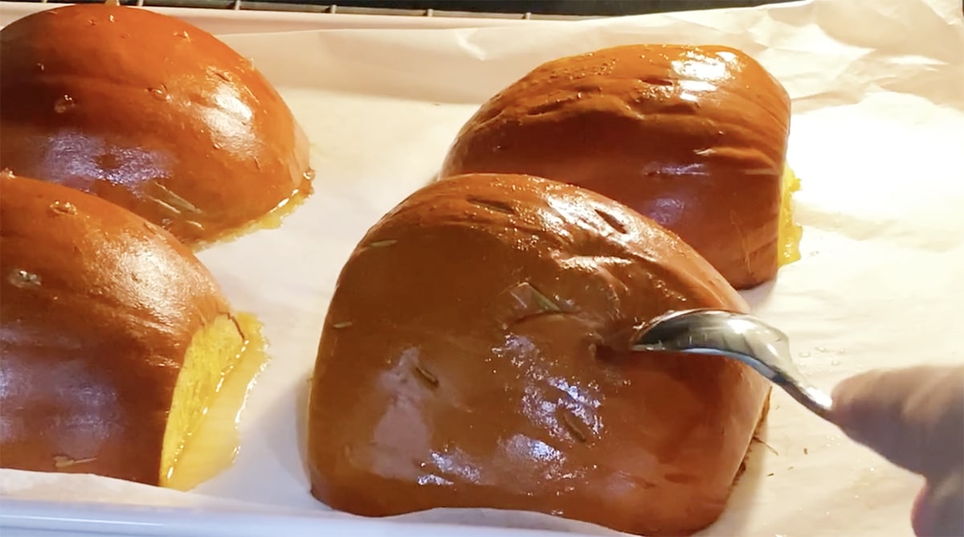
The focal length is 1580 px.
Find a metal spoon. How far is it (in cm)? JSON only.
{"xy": [734, 346], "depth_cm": 52.7}
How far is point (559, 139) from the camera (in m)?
0.665
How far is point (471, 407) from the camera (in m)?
0.540
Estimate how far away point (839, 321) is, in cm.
65.7
